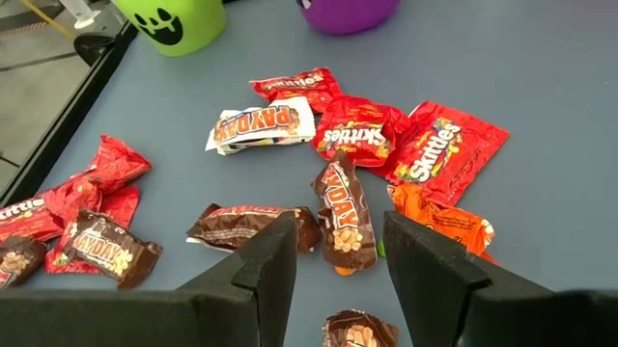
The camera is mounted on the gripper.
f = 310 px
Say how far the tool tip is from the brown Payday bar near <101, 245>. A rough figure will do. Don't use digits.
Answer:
twenty-three centimetres
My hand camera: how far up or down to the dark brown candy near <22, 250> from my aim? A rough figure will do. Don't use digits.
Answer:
down nine centimetres
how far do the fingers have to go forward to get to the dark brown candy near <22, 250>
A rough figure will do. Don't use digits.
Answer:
thirteen centimetres
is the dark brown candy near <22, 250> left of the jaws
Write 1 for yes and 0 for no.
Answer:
1
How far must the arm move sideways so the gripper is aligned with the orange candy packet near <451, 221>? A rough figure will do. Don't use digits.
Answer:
right seven centimetres
